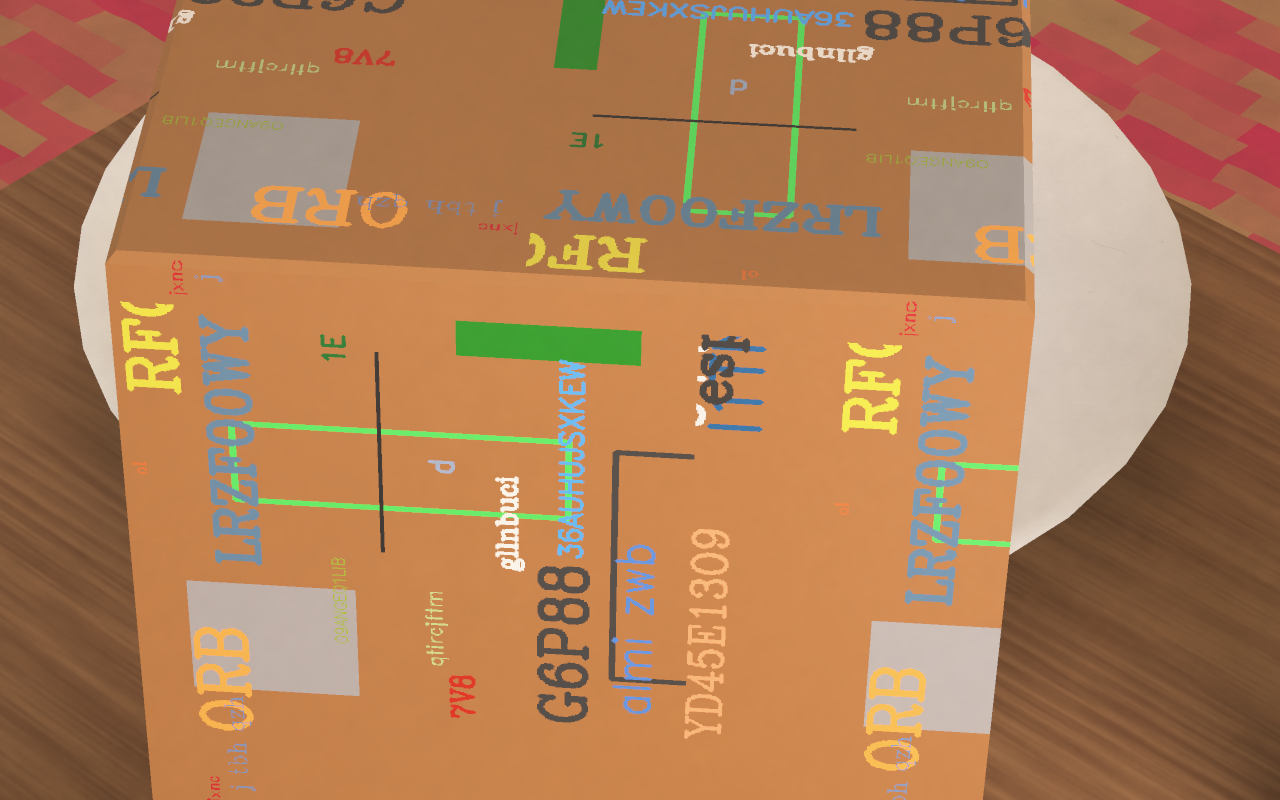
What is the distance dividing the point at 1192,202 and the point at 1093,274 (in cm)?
114.2

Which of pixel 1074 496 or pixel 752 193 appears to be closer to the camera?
pixel 752 193

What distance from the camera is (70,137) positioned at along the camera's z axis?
5.963 feet

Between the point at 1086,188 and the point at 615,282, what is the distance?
38.5cm

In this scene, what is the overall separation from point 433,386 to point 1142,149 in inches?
60.39

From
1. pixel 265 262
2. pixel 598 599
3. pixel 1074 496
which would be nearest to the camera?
pixel 265 262

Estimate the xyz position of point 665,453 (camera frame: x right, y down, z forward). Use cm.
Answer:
(0.2, 0.4, 32.0)

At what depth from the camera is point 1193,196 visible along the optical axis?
5.903 ft

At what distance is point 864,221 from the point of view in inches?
12.41

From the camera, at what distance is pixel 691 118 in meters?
0.33

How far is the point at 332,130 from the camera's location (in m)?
0.32

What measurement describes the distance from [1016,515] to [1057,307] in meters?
0.06

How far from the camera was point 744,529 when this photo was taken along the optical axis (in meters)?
0.32

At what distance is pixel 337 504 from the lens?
32.6 centimetres

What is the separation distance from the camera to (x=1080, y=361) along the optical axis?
0.65m

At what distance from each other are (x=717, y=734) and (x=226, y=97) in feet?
0.23

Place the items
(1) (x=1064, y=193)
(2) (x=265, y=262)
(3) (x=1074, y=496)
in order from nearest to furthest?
(2) (x=265, y=262) < (3) (x=1074, y=496) < (1) (x=1064, y=193)

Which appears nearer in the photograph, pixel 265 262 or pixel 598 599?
pixel 265 262

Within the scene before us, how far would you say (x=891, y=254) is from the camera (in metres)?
0.31

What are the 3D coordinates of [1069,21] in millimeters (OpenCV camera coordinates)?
(207, -183, 1903)

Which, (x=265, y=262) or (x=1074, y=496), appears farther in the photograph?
(x=1074, y=496)

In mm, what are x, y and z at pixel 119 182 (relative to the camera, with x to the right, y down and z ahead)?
(-89, -37, 675)
